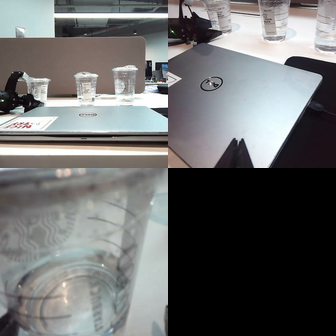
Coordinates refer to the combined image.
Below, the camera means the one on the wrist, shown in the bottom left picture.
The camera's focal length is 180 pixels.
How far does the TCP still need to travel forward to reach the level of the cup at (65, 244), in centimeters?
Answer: 11.0 centimeters
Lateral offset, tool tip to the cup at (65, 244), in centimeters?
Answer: 4.0 centimeters to the left
